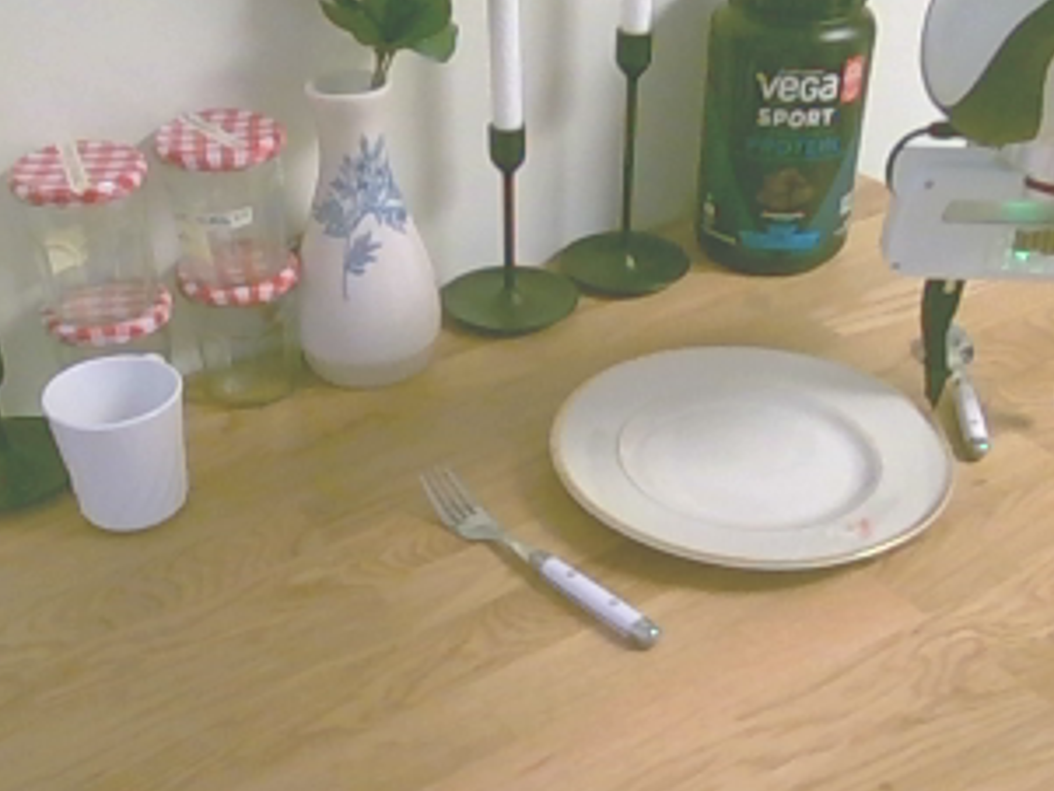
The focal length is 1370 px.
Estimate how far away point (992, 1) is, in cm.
64.5
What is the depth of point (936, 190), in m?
0.83
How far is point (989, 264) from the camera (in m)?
0.85
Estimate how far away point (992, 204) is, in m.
0.83
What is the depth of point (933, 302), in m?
0.88
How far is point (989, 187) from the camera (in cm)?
82.4
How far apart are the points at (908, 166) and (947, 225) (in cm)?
4.4
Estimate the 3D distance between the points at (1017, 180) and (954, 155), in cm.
4.0
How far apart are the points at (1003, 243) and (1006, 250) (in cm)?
0.5
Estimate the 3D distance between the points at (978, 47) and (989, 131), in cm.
4.3
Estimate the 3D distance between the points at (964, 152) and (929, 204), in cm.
3.6
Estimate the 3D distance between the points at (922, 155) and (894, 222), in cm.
4.2
